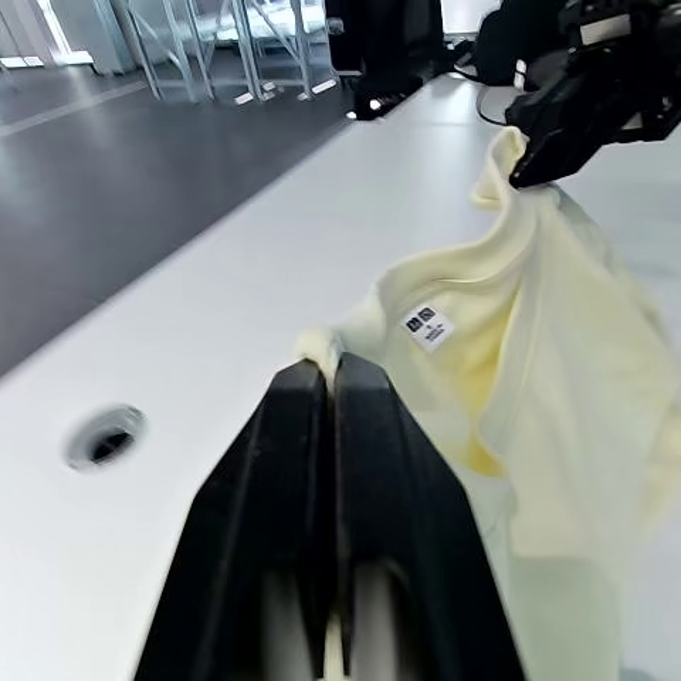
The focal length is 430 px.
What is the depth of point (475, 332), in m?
0.159
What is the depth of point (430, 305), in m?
0.149
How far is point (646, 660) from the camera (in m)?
0.197
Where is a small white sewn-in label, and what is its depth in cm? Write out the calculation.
Position in the image: (424, 322)
Opposite edges: (412, 309), (443, 341)
Size in pixels = sqrt((443 - 412)^2 + (341 - 309)^2) = 45 px
Physical size ≈ 1.6 cm
Depth = focal length * physical size / size in pixels = 430 * 1.6 / 45 = 15.3 cm
